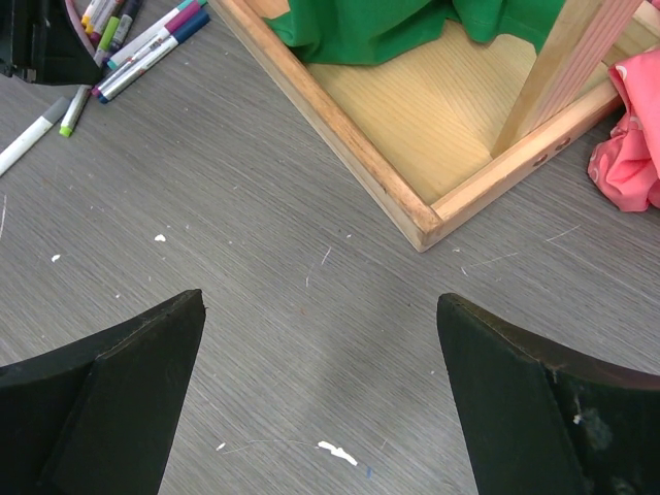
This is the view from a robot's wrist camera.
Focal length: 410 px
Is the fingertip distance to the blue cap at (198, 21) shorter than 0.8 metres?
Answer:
Yes
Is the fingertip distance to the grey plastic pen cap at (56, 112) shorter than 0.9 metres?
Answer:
Yes
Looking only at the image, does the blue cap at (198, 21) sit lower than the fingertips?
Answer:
No
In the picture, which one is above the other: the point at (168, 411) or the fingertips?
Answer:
The fingertips
